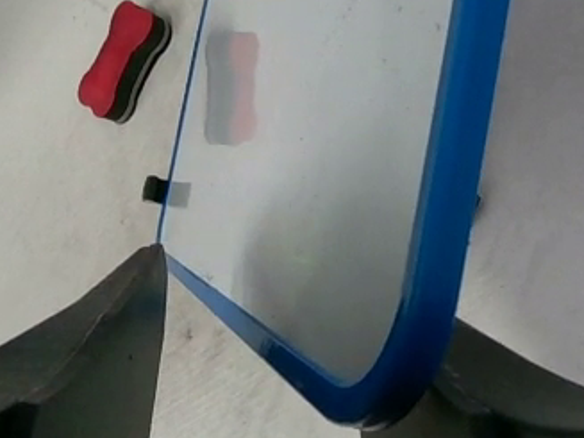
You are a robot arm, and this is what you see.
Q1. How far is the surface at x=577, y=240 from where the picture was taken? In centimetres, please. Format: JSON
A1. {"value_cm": 27.2}

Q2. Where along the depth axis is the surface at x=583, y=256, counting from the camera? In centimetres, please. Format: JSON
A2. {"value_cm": 27.0}

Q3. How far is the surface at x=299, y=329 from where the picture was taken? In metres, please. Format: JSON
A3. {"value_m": 0.129}

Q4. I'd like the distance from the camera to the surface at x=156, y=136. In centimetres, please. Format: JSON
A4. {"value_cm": 41.7}

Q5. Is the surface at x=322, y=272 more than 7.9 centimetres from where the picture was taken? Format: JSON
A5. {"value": true}

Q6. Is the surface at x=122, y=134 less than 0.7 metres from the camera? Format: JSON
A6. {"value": true}

